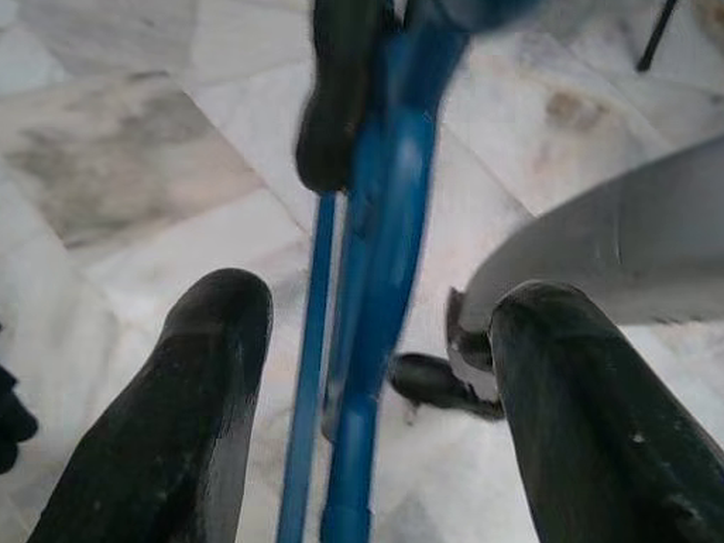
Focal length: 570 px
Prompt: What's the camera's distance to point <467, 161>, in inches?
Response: 37.8 in

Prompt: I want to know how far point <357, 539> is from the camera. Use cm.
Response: 11.9 cm

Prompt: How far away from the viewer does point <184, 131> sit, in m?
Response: 0.934 m

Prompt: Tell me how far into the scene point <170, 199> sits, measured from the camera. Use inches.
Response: 35.0 in

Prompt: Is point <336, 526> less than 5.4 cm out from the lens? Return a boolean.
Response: False

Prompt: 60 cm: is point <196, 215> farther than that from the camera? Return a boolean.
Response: True

